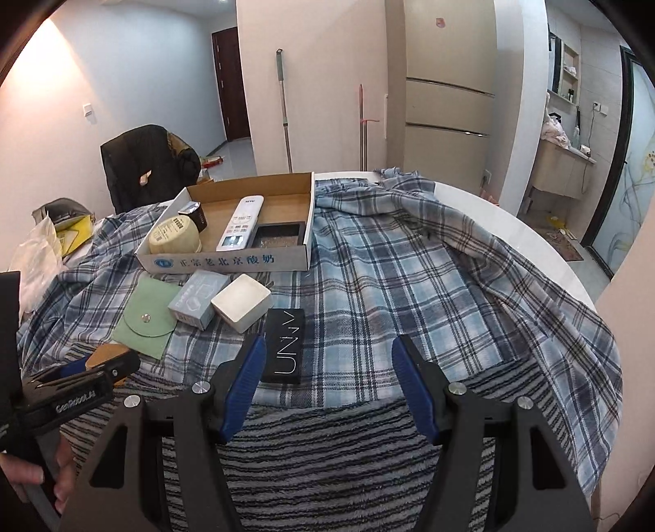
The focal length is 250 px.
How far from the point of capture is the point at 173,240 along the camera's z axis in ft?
0.888

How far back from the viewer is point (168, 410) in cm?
6.0

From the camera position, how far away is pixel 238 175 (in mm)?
2484

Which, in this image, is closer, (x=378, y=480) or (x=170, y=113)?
(x=378, y=480)

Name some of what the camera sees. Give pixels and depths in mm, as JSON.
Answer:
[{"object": "black case", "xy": [284, 346], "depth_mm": 201}]

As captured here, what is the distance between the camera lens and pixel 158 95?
1.765 m

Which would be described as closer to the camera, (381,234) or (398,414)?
(398,414)

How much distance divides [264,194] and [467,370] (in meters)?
0.390

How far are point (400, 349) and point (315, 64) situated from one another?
1.742 meters

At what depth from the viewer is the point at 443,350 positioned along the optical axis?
206 millimetres

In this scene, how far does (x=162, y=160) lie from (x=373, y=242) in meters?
1.461

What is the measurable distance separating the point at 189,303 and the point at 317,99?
63.98 inches

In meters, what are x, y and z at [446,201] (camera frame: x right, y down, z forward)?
(0.221, -0.133, 0.414)

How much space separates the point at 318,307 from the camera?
24.7 cm

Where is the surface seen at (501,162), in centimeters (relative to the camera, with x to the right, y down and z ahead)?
(117.1, -74.1, 126.6)

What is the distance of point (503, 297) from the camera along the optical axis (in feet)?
0.736

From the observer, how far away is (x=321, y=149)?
1.602 m

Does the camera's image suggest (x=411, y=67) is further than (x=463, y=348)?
Yes
